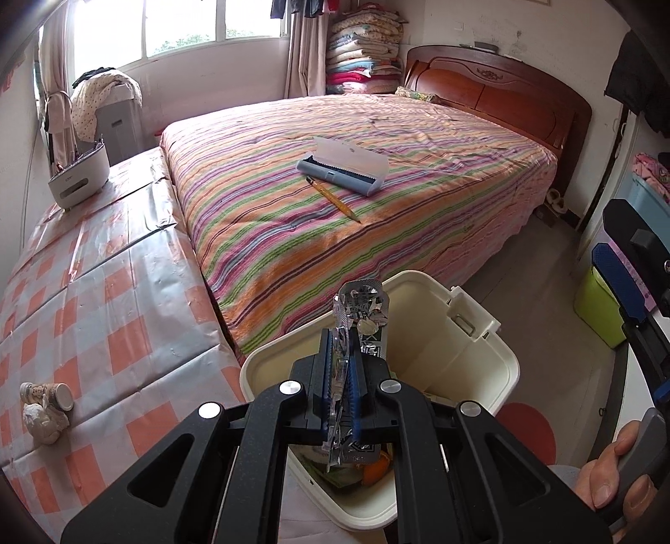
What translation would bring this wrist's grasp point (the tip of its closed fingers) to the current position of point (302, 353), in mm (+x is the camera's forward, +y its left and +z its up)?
(90, 29, -34)

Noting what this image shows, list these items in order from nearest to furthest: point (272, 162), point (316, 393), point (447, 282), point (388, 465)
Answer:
1. point (316, 393)
2. point (388, 465)
3. point (272, 162)
4. point (447, 282)

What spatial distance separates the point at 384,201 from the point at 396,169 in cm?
14.1

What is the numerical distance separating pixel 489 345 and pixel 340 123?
783mm

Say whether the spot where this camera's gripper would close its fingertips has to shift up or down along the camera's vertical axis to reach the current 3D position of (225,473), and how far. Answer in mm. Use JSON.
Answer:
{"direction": "down", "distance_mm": 22}

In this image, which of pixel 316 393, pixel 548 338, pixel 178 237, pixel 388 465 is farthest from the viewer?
pixel 548 338

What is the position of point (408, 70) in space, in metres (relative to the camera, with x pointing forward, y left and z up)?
(1.793, -0.681, 1.942)

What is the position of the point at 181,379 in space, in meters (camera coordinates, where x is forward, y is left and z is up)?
(0.181, 0.133, -0.090)

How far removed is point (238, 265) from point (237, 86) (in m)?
2.64

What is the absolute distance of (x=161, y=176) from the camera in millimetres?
477

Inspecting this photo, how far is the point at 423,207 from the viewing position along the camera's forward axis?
1.311 feet

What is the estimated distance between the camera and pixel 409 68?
1766mm

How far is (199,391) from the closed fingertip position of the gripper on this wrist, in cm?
13.5

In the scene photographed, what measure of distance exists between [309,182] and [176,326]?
29.6cm

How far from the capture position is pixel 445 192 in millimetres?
438

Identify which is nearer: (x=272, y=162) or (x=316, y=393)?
(x=316, y=393)

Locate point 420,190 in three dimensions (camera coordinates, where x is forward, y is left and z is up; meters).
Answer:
(0.416, -0.147, 0.149)

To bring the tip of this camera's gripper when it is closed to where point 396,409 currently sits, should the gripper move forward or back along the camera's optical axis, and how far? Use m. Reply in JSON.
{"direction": "back", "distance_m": 0.062}

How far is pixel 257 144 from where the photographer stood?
22.58 inches

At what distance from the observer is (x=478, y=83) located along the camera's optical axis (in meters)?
1.37

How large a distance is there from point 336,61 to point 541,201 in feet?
7.44

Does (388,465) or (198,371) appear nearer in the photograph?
(198,371)

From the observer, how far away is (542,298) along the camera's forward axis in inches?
35.12

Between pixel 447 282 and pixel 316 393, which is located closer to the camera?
pixel 316 393

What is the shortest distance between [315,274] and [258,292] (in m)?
0.07

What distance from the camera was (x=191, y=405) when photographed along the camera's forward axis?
16.6cm

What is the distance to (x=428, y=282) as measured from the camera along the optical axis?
0.865 feet
